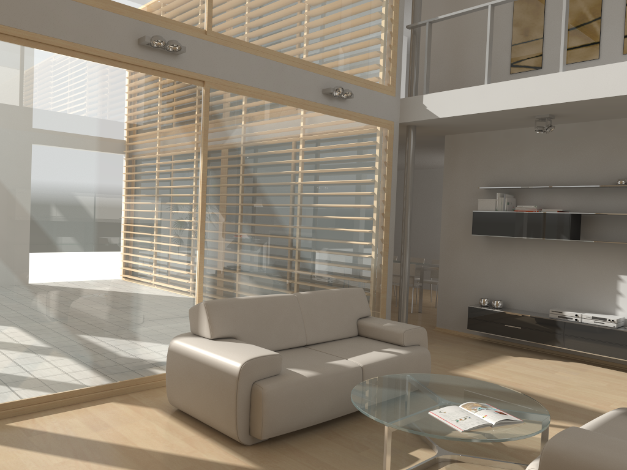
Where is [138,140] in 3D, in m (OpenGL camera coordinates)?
(-1.42, 0.76, -4.39)

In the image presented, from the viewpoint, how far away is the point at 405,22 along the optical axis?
10668 millimetres

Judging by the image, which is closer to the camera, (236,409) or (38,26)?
(236,409)

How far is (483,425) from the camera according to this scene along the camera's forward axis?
296 centimetres

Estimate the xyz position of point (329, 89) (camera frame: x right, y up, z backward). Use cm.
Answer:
(17, 153, -567)

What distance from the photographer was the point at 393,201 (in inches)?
263

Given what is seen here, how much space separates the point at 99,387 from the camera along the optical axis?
427 centimetres

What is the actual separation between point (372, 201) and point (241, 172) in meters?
1.92

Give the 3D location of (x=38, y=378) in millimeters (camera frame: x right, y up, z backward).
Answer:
(-2001, -1046, -3956)

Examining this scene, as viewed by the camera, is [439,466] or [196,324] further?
[196,324]

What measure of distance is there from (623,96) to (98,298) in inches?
192

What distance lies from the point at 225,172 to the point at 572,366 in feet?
13.8

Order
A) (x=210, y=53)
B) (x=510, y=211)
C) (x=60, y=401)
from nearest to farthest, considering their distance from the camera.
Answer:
(x=60, y=401), (x=210, y=53), (x=510, y=211)

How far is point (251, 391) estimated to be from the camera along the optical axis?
11.4 ft

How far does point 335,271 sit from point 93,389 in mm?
2771

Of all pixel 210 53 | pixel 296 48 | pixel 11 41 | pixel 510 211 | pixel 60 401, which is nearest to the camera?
pixel 11 41

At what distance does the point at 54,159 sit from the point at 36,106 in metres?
0.38

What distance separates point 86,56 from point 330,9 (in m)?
2.76

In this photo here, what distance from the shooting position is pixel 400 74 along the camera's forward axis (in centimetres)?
665

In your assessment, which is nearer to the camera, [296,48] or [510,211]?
[296,48]

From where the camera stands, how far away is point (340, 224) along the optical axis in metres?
6.04

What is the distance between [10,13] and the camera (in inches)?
145

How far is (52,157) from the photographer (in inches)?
155
